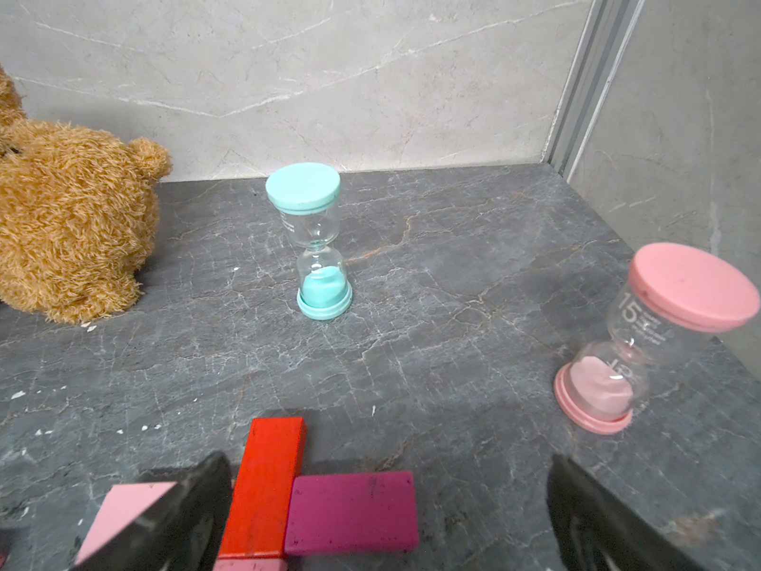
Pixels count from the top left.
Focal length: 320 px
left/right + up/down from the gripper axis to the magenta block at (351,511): Left by 0.8 inches / down by 2.7 inches
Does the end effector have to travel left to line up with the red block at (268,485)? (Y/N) Y
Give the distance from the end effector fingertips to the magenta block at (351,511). 3.0 inches
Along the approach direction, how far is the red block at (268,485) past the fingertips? 1.5 inches
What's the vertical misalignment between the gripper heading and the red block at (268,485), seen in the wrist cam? Down by 2.5 inches
